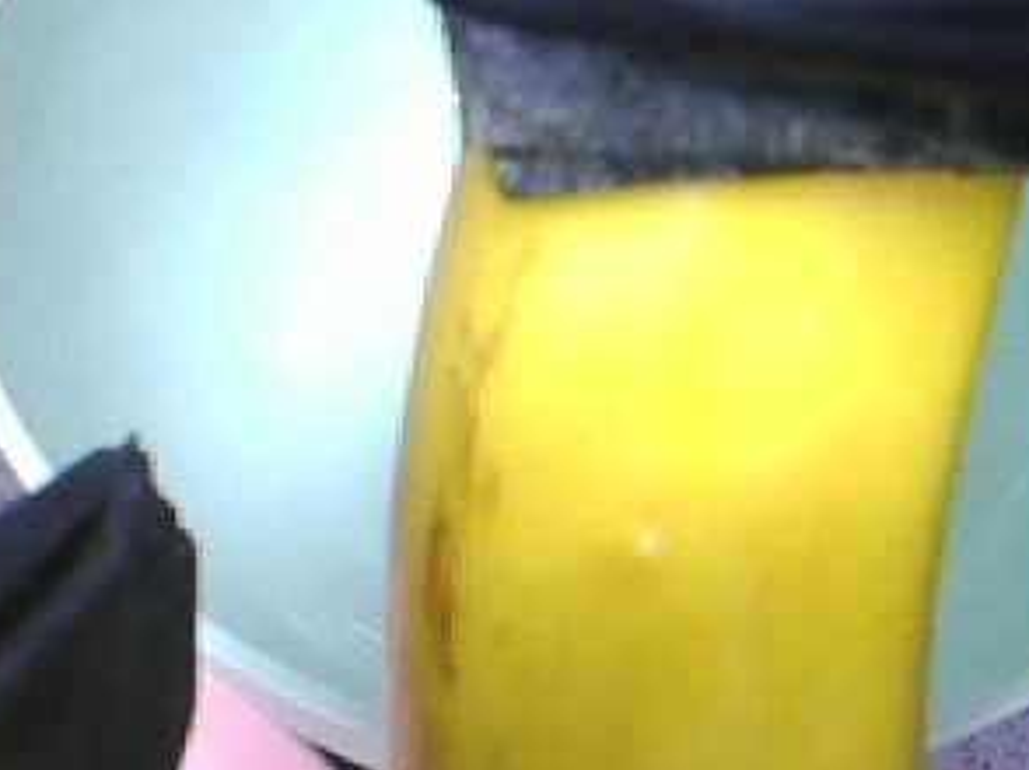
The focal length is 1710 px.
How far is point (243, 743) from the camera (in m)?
0.26
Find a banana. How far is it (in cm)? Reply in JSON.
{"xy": [694, 589], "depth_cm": 9.7}
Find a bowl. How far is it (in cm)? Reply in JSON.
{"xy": [201, 208], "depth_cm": 30.1}
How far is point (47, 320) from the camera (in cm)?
24.6
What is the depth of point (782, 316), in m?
0.10
